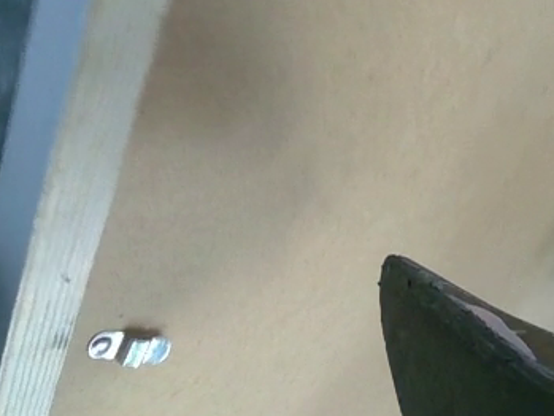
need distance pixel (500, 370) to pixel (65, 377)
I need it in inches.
approx. 4.5in
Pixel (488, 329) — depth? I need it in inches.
approx. 4.2in
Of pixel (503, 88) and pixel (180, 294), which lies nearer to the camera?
pixel (180, 294)
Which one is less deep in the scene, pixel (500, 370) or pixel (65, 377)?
pixel (500, 370)
